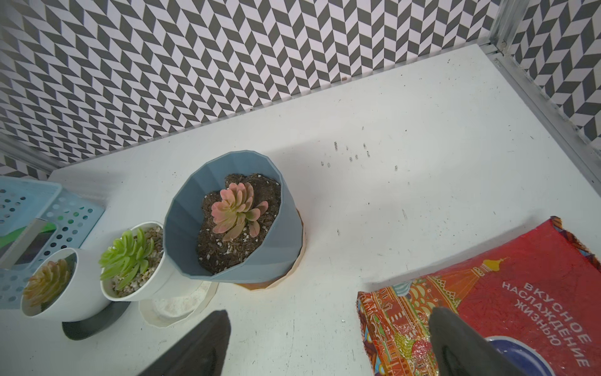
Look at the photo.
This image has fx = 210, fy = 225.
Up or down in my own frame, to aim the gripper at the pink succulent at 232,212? down
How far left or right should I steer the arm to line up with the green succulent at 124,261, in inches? left by 8.7 inches
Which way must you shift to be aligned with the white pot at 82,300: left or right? left
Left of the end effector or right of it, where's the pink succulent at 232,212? left
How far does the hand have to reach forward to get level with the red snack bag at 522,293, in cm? 7.3 centimetres
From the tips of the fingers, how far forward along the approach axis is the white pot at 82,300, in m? 0.145 metres
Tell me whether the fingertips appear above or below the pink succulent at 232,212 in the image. below
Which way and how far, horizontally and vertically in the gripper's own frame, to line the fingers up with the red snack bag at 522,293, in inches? right by 7.5 inches, then down by 2.8 inches
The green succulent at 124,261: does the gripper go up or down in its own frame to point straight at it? down
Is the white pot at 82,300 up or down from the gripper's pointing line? down
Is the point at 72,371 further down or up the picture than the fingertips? down
